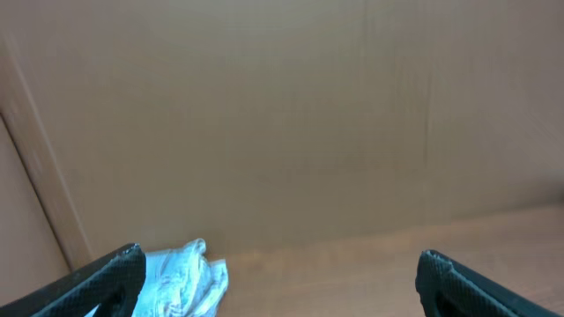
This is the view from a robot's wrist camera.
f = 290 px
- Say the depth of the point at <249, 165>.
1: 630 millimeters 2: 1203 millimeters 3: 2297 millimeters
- 1
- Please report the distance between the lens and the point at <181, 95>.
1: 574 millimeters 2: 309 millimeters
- 1
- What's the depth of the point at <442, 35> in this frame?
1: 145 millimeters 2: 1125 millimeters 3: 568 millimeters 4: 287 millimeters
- 3
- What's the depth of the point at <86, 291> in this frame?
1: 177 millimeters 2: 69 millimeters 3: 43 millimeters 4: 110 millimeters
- 2
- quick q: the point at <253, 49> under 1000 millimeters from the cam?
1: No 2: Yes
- 2
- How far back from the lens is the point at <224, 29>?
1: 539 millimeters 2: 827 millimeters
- 1
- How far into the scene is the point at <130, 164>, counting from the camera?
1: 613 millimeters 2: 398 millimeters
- 1
